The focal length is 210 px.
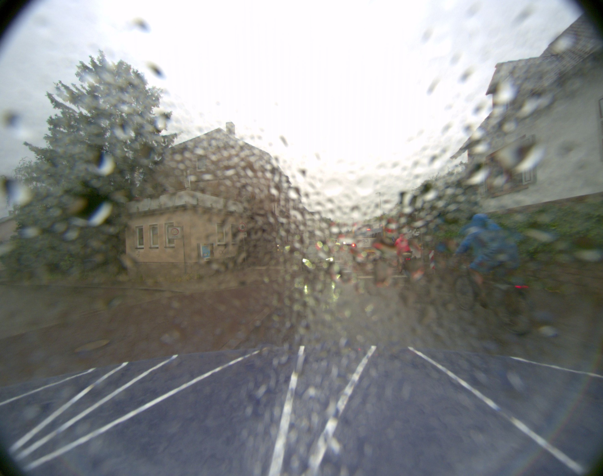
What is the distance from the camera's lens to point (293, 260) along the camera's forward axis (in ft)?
61.0

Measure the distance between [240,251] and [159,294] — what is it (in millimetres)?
5769

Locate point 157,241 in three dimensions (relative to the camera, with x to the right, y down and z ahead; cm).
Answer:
(-853, 5, 1244)

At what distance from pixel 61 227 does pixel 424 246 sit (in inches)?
889

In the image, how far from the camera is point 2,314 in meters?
7.55

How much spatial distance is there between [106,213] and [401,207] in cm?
1957

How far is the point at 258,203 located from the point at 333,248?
35.8 meters

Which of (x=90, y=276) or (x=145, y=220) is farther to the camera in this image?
(x=90, y=276)

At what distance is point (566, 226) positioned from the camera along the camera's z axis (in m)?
5.17

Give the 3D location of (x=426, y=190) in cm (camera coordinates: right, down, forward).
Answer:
(755, -305, 1291)

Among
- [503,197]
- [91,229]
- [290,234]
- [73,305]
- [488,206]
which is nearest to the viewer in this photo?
[73,305]

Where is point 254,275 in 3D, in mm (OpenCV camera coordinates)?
(-2663, 1941, 11701)

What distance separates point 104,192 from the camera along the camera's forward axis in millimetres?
13428

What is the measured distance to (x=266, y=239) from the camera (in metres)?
16.5

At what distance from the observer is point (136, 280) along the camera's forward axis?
525 inches

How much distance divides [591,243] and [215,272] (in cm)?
1433

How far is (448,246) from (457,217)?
238 centimetres

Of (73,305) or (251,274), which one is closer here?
(73,305)

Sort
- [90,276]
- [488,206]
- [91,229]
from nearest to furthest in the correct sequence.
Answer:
[488,206] → [91,229] → [90,276]

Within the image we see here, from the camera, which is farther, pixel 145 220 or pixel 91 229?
pixel 91 229

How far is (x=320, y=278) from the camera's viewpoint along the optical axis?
36.8 ft

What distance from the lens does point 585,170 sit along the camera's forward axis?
6.36m

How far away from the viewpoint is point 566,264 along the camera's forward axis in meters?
4.89
